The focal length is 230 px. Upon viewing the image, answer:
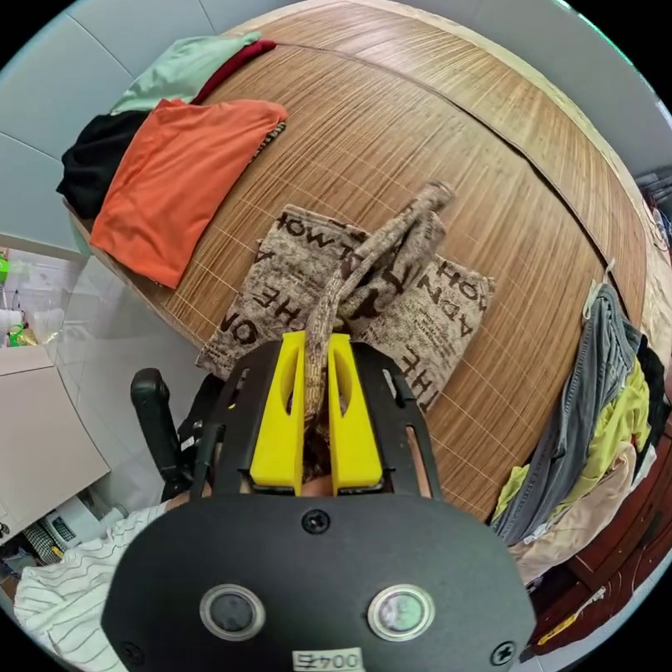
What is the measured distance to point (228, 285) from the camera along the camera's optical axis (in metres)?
0.270

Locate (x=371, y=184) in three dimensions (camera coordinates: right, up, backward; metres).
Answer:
(0.049, 0.201, -0.273)

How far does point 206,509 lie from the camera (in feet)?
0.138

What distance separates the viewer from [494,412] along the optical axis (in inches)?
10.80

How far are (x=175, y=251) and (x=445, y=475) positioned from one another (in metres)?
0.484

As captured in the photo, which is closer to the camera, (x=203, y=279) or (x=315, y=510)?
(x=315, y=510)

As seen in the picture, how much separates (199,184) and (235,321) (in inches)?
7.98

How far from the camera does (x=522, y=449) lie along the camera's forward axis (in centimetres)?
27.6

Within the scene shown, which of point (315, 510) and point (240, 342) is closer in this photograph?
point (315, 510)

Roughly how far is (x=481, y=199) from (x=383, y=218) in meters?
0.165

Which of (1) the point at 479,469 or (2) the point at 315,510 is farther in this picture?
(1) the point at 479,469

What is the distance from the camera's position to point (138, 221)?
0.777 ft

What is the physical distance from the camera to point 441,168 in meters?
0.274

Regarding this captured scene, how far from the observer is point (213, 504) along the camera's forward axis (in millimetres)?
43

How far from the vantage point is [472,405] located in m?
0.272

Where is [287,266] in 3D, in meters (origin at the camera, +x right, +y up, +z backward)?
(-0.055, 0.079, -0.255)

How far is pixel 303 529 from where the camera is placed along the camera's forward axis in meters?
0.041

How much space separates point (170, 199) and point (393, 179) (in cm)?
30.6

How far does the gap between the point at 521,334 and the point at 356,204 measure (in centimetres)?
28.5

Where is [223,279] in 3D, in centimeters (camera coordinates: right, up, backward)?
(-14.2, 7.3, -27.0)

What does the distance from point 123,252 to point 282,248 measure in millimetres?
249
